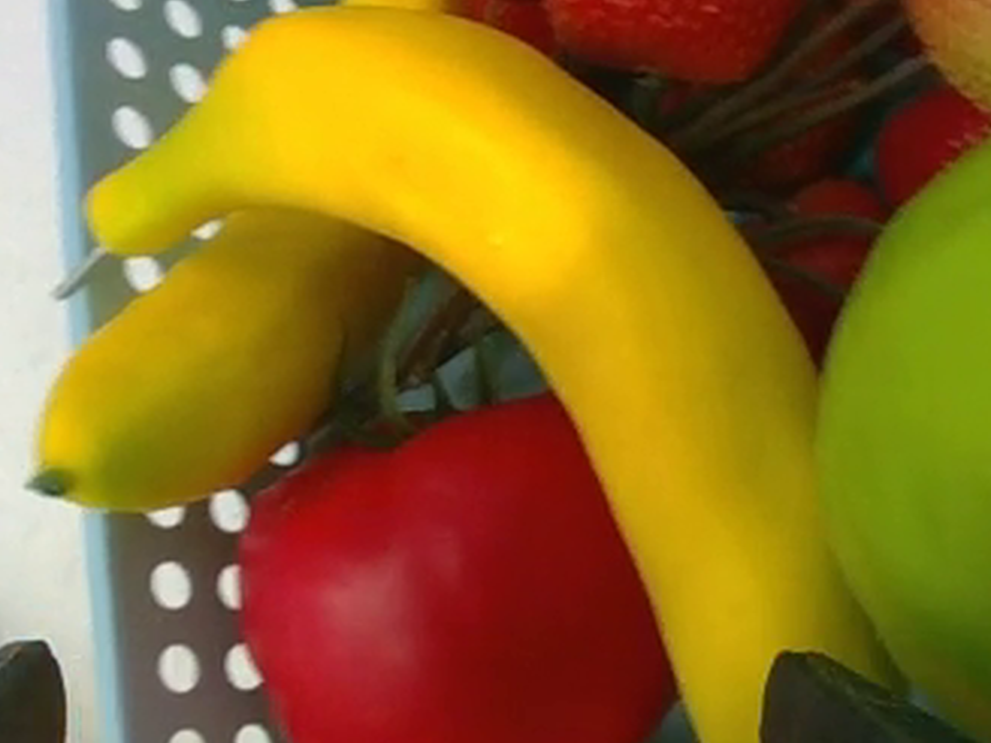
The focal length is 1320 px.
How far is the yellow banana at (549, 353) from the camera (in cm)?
18.5
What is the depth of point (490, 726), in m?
0.201
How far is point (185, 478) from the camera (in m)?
0.208
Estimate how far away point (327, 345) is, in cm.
22.2
